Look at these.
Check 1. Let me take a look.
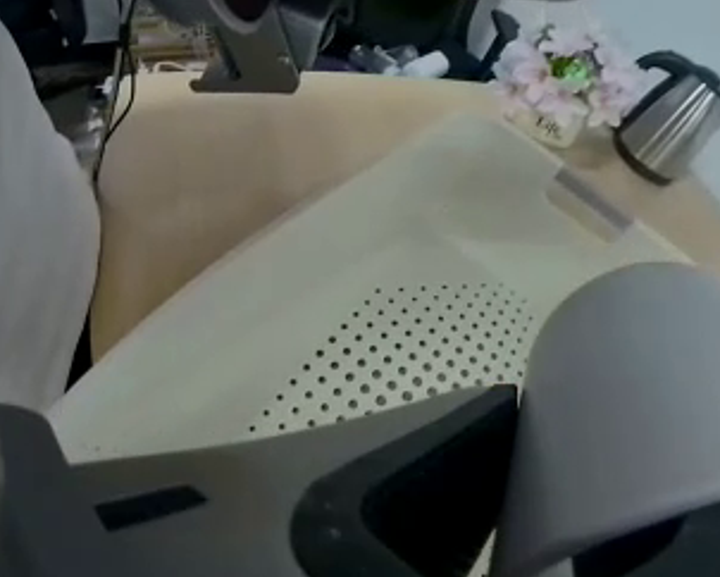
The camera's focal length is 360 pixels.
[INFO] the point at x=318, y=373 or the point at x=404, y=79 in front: point at x=318, y=373
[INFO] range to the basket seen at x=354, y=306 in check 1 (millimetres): 297
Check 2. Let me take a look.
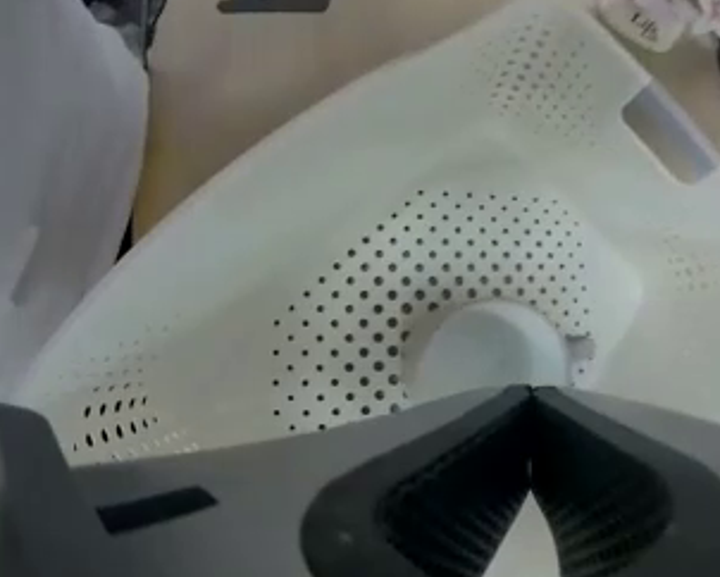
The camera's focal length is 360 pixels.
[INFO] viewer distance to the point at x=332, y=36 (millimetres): 293
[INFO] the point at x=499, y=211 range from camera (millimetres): 261
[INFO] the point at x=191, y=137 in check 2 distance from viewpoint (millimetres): 286
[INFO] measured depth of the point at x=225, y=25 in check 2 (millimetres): 294
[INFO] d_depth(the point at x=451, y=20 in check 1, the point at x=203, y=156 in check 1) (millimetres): 611
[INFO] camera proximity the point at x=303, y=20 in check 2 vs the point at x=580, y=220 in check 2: point at x=580, y=220 in check 2
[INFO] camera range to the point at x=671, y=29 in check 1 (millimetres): 450
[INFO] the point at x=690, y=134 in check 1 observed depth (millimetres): 375
